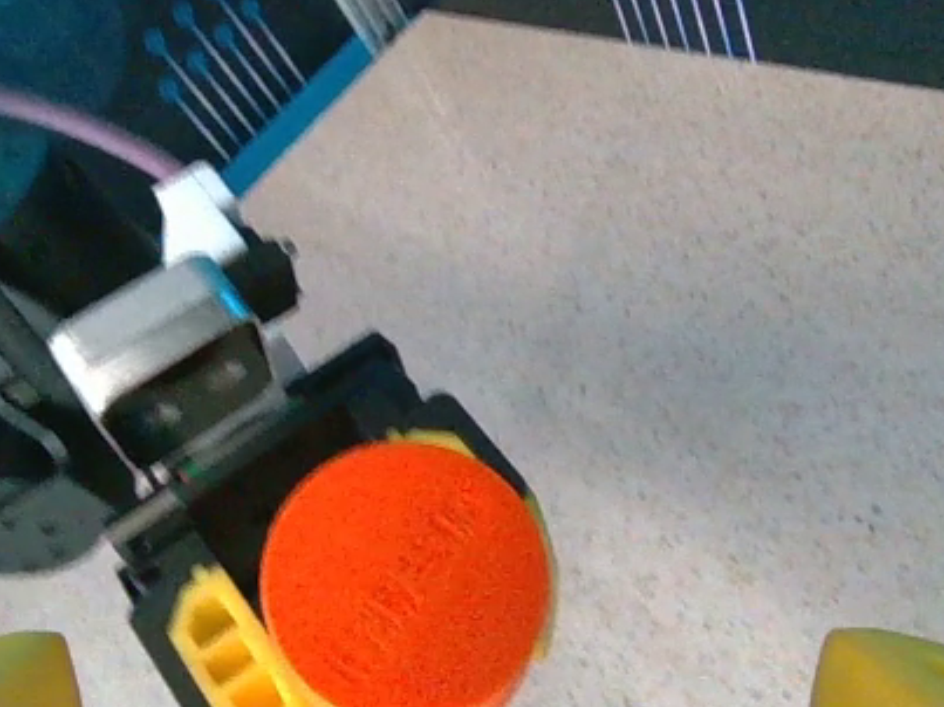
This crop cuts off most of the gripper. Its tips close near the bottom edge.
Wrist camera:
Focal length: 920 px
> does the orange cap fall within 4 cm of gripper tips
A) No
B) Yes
A) No
